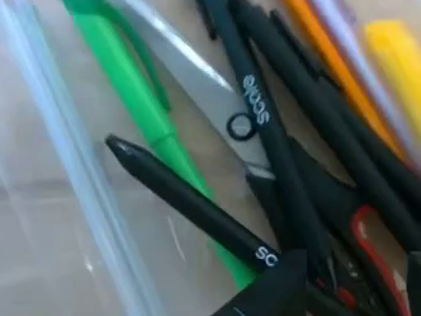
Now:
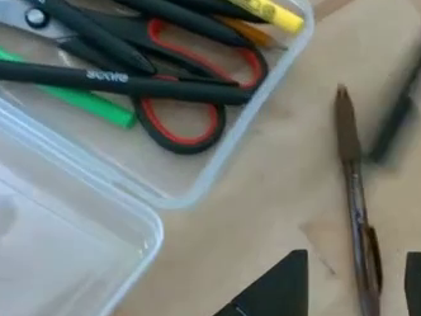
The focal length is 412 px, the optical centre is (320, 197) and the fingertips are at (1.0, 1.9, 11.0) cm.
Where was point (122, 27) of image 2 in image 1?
[325, 190]
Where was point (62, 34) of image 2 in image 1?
[256, 161]
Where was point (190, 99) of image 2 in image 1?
out of view
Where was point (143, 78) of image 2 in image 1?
[321, 292]
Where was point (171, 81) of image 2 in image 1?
[349, 308]
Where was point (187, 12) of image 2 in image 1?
[406, 213]
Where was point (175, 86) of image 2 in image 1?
out of view
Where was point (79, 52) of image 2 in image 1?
[261, 196]
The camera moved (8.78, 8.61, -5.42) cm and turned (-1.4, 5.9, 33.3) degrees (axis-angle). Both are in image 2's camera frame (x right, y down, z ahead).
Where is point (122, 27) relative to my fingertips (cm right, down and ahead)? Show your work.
Match in image 1: (325, 190)
Lens distortion: small
Without the rotation = (325, 190) rotated by (1.4, -5.9, -33.3) degrees = (277, 191)
Shift in y = 191 - 27 = 164 px
Pixels from centre = 191 - 197 = -6 px
Depth = (focal length * move down - pixels from centre * move ahead) / shift = (412 * 8.61 - (-6) * (-5.42)) / 164 = (3547.32 - 32.52) / 164 = 3514.8 / 164 = 21.4 cm
Right of the camera ≈ -10.5 cm
Down from the camera ≈ -9.0 cm
From the fingertips = (right, down, depth) - fingertips = (-10.5, -9.0, 21.4) - (1.0, 1.9, 11.0) = (-11.5, -10.9, 10.4) cm
Between the fingers? no
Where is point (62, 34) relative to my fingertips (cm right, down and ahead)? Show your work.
Match in image 1: (256, 161)
Lens distortion: small
Without the rotation = (256, 161) rotated by (1.4, -5.9, -33.3) degrees = (201, 205)
Shift in y = 205 - 34 = 171 px
Pixels from centre = 205 - 197 = 8 px
Depth = (focal length * move down - pixels from centre * move ahead) / shift = (412 * 8.61 - 8 * (-5.42)) / 171 = (3547.32 - (-43.36)) / 171 = 3590.68 / 171 = 21.0 cm
Right of the camera ≈ -13.3 cm
Down from the camera ≈ -8.4 cm
From the fingertips = (right, down, depth) - fingertips = (-13.3, -8.4, 21.0) - (1.0, 1.9, 11.0) = (-14.3, -10.3, 10.0) cm
Between the fingers? no
